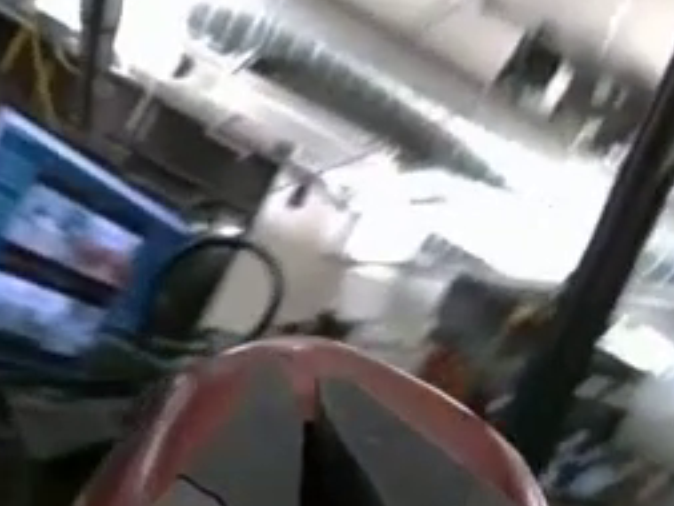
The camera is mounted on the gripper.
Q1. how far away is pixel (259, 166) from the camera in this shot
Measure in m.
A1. 5.15 meters, roughly.

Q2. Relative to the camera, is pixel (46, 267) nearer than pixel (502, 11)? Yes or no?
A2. yes

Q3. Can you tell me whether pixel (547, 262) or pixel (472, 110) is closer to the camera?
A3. Should be pixel (472, 110).

